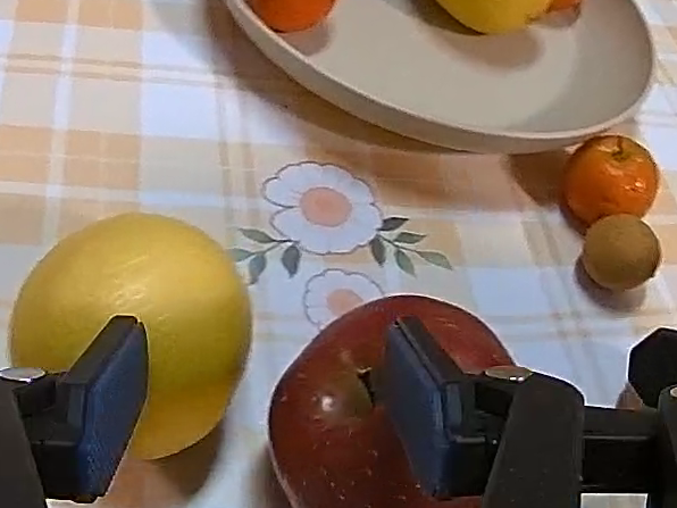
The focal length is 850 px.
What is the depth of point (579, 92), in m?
0.334
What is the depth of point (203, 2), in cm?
33.9
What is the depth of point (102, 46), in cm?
30.9
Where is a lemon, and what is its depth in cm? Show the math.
Position in the image: (150, 267)
Opposite edges: (47, 252), (232, 391)
Apparent size = √((232 − 47)² + (391 − 252)²) = 231 px
True size ≈ 5.2 cm
Depth = focal length × true size / apparent size = 850 × 5.2 / 231 = 19.1 cm
